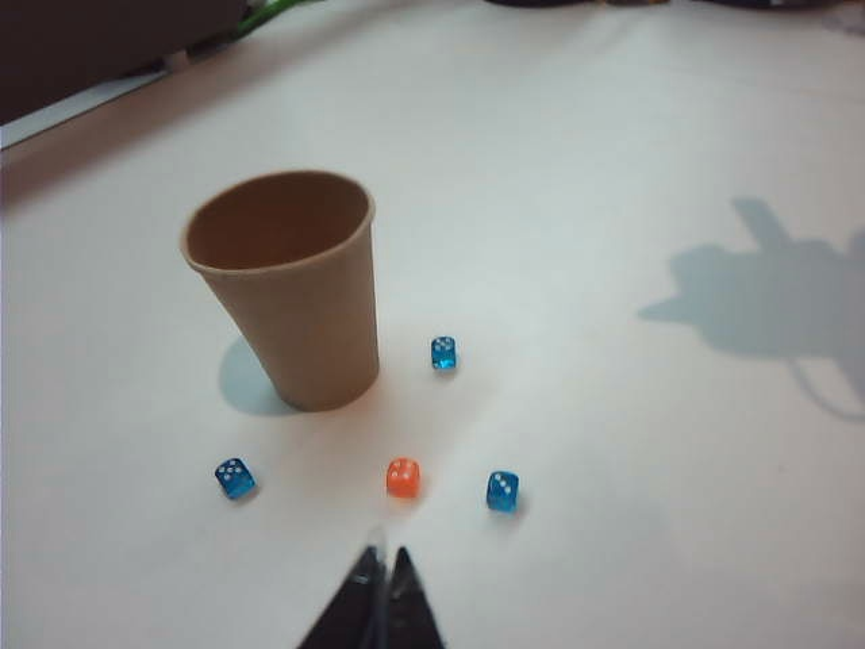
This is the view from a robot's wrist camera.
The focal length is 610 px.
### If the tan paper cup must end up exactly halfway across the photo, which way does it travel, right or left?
Right.

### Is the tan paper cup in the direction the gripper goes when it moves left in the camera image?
Yes.

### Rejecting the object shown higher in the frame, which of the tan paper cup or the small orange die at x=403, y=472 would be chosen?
The small orange die.

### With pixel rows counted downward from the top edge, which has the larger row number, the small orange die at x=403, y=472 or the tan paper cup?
The small orange die.

